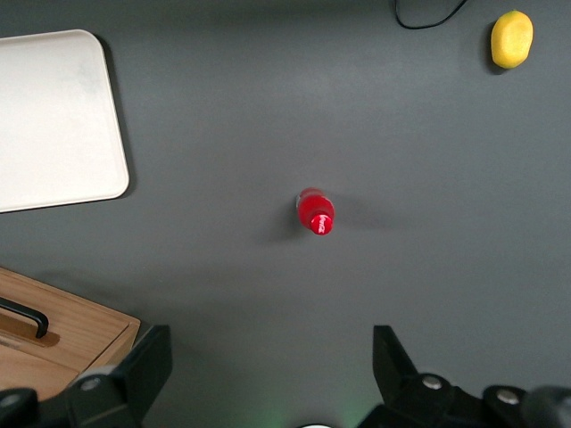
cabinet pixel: (81, 331)
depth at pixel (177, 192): 59 cm
